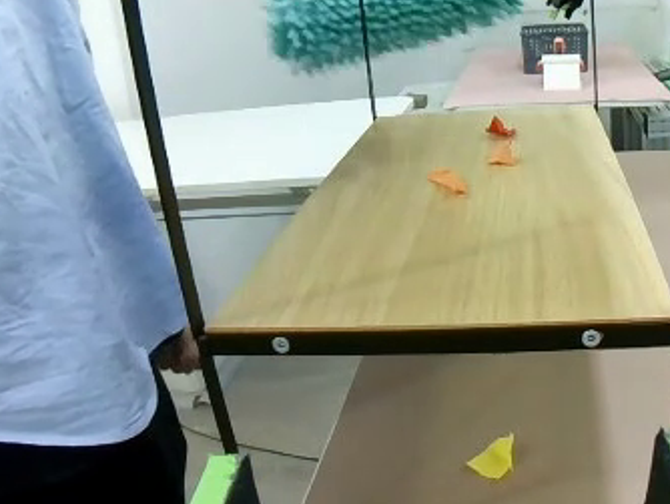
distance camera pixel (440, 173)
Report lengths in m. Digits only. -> 0.467
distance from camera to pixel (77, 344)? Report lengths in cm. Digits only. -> 51.4
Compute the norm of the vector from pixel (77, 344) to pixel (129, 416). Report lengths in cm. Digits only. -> 8.2
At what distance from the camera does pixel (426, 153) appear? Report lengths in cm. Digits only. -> 51.6
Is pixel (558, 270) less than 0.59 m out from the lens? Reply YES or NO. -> YES.
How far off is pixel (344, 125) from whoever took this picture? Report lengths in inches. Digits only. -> 54.3
